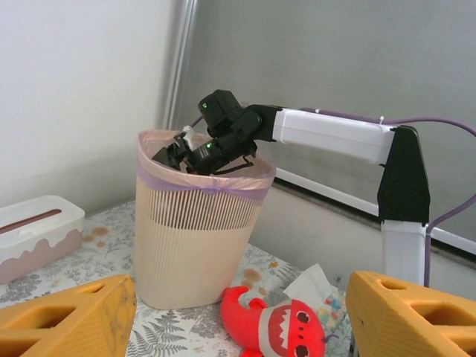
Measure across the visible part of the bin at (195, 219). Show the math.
Actual size ≈ 22.0 cm
Opposite edges: (135, 218), (254, 222)
Size in the image = sqrt((254 - 135)^2 + (222 - 218)^2) = 119 px
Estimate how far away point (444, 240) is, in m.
0.721
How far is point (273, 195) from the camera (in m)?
0.937
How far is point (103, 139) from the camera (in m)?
0.810
